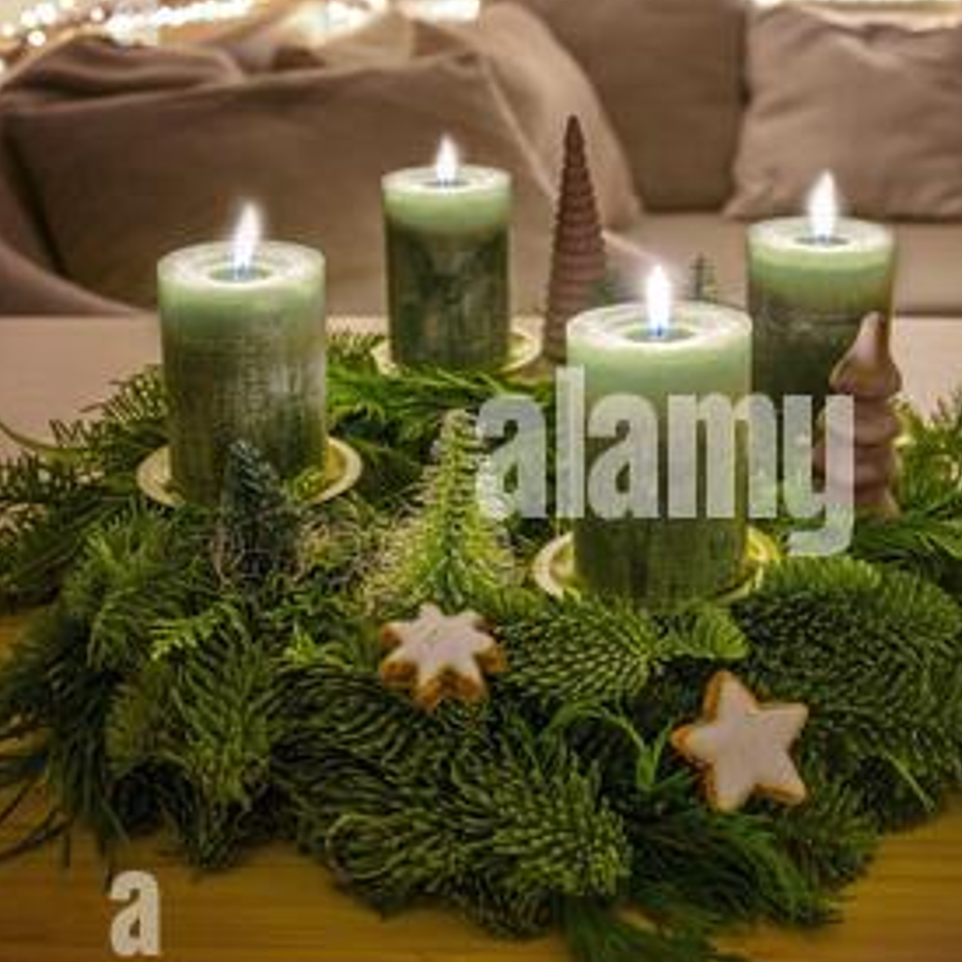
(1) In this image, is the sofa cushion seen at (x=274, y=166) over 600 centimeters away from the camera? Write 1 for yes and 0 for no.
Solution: 0
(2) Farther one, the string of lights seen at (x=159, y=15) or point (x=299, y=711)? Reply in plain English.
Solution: Of the string of lights seen at (x=159, y=15) and point (x=299, y=711), the more distant from the viewpoint is the string of lights seen at (x=159, y=15).
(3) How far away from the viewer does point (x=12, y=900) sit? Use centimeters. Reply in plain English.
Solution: Along the camera's viewing axis, point (x=12, y=900) is 142.0 centimeters out.
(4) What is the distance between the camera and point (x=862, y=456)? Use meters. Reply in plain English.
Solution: The distance from the camera to point (x=862, y=456) is 1.581 meters.
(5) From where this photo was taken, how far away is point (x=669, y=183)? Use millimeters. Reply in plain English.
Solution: In this image, the depth of point (x=669, y=183) is roughly 3791 millimeters.
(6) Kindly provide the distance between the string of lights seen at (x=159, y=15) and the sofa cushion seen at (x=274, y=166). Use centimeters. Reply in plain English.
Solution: The distance from the string of lights seen at (x=159, y=15) to the sofa cushion seen at (x=274, y=166) is 128.4 centimeters.
